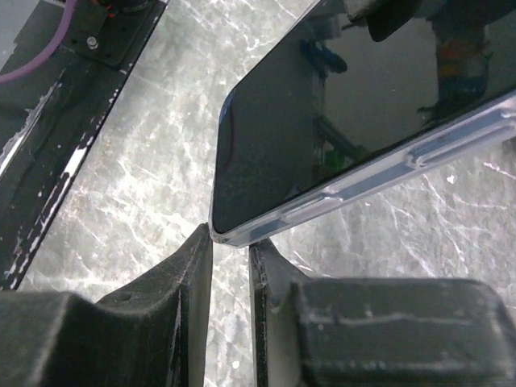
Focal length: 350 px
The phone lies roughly 9.3cm from the fingertips.
